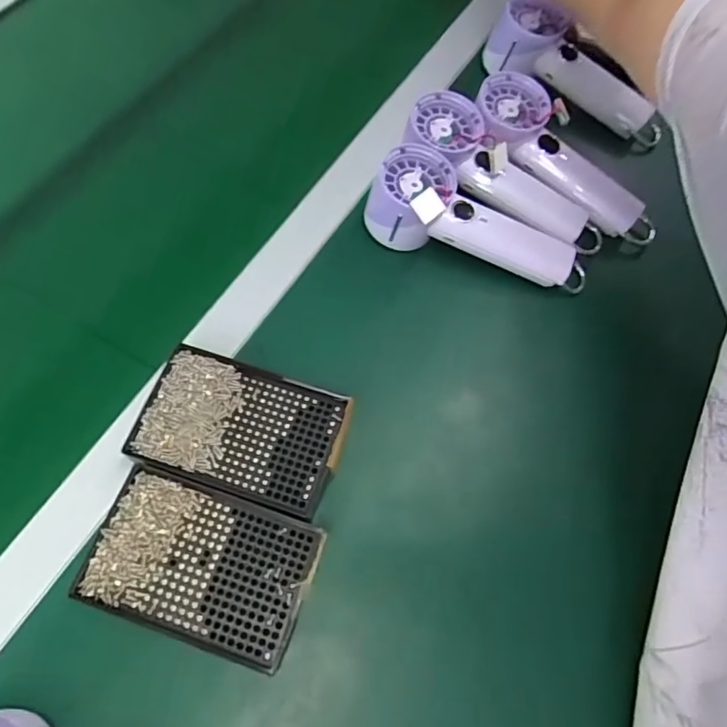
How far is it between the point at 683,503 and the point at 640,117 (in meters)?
0.382

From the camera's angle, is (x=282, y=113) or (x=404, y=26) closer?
(x=404, y=26)

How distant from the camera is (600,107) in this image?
506 mm

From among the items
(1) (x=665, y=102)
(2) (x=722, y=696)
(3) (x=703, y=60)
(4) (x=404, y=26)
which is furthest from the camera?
(4) (x=404, y=26)

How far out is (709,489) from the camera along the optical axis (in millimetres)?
285

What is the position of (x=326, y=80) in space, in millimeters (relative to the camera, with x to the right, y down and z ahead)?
(-82, -620, 1153)

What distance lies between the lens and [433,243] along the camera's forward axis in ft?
1.472

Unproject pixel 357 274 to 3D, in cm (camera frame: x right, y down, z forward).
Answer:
(-0.5, -7.5, 44.5)

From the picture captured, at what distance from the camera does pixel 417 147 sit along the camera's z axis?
42.4cm

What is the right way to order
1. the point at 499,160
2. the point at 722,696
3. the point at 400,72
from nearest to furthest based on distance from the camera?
the point at 722,696
the point at 499,160
the point at 400,72

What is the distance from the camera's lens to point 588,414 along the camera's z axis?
17.35 inches

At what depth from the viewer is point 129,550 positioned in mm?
338

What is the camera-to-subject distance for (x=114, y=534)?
1.109 feet

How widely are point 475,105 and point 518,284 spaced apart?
15.6cm

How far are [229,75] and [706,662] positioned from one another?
123.6 cm

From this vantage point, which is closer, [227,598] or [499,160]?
[227,598]

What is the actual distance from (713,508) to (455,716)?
0.765ft

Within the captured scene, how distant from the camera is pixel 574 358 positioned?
1.436ft

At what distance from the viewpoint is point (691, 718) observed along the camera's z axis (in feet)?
0.925

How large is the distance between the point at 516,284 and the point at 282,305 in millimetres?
197

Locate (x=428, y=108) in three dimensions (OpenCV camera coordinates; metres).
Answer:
(0.055, -0.216, 0.447)

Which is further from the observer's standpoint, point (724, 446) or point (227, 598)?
point (227, 598)

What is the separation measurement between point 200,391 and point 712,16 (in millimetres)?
396
